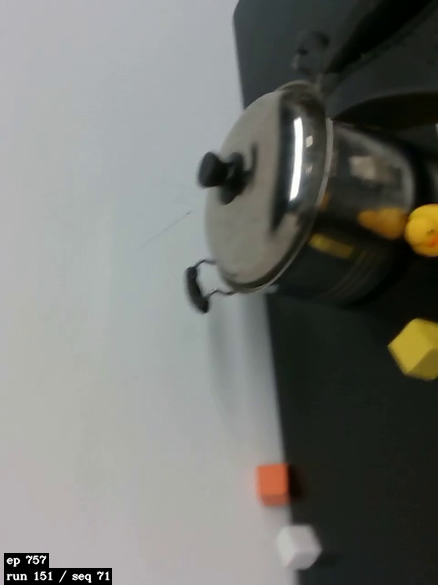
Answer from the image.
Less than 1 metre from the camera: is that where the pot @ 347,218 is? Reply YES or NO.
YES
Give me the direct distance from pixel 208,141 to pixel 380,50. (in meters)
0.86
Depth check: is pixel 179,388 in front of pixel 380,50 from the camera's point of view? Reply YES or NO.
NO
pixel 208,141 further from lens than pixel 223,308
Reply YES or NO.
YES
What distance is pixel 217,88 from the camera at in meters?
1.00
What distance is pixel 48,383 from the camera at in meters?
0.62
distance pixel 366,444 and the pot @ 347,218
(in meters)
0.23
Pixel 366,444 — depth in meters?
0.56
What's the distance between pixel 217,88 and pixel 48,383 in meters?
0.63
